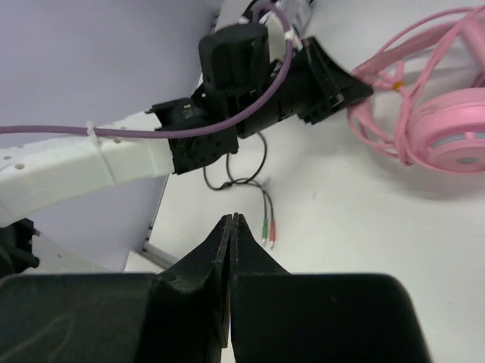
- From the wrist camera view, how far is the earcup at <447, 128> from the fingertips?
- It measures 236 millimetres.
